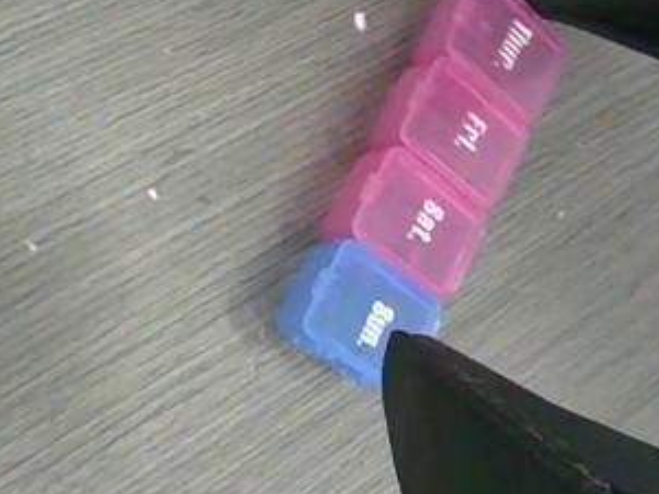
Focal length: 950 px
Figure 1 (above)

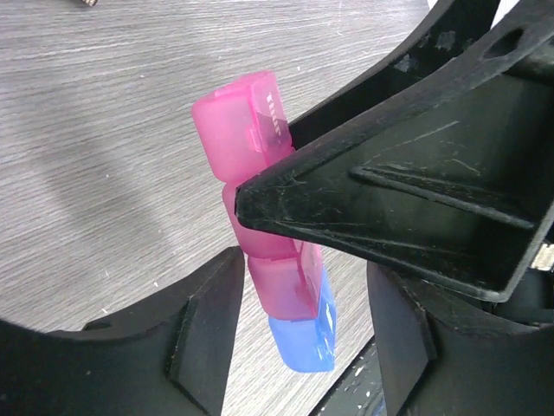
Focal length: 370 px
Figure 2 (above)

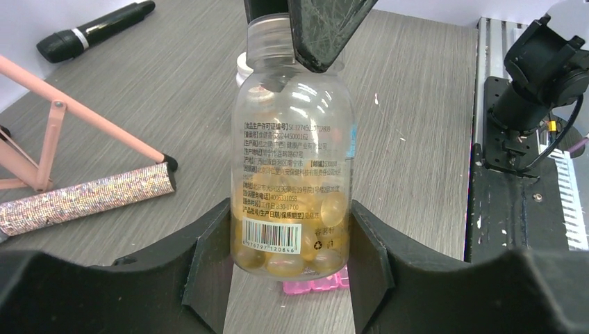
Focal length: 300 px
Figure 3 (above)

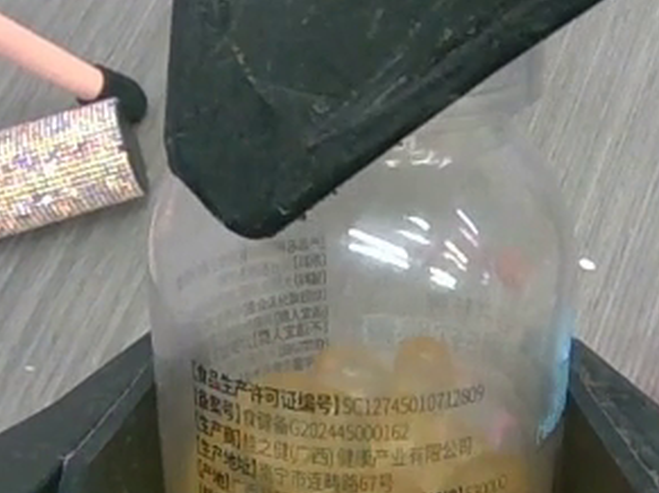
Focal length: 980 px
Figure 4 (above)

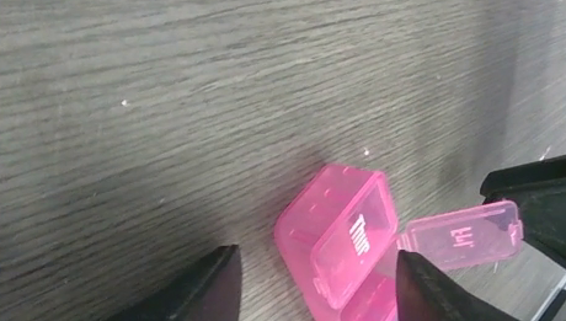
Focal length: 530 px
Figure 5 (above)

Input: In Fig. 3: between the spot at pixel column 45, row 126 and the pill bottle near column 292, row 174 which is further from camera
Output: It's the spot at pixel column 45, row 126.
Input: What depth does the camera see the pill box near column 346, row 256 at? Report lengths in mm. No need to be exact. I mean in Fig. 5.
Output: Somewhere near 158 millimeters.
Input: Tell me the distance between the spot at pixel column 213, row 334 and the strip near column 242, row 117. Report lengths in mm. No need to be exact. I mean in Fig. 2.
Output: Close to 62 millimeters.
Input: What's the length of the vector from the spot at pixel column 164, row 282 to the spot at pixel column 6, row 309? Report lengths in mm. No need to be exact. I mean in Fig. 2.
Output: About 86 millimeters, straight-line.
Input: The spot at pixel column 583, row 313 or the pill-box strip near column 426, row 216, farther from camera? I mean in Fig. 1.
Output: The spot at pixel column 583, row 313 is deeper.
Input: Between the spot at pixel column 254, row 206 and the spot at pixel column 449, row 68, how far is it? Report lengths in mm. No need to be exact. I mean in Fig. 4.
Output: roughly 21 millimeters
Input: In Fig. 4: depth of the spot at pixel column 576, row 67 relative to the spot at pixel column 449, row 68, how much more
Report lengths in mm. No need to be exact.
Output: Looks like 310 millimeters.
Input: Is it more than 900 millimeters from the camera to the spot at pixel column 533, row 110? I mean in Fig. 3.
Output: no
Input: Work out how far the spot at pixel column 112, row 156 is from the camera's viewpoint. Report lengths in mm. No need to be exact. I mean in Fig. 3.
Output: About 425 millimeters from the camera.
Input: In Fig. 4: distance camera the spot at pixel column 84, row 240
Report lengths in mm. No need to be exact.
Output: It's about 385 millimeters away.
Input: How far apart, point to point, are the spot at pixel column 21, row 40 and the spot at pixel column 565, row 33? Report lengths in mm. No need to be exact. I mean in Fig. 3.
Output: Straight line: 778 millimeters.
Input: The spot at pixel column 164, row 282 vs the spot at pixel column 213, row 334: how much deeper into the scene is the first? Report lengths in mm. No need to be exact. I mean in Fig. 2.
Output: Just about 162 millimeters.
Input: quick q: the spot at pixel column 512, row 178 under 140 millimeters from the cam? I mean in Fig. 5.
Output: no
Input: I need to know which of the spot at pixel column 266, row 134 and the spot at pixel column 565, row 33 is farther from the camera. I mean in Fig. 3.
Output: The farther one is the spot at pixel column 565, row 33.
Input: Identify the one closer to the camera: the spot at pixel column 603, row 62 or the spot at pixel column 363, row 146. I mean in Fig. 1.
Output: The closer one is the spot at pixel column 363, row 146.
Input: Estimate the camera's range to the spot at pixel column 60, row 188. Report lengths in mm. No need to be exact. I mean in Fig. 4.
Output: The camera is 363 millimeters from the spot at pixel column 60, row 188.
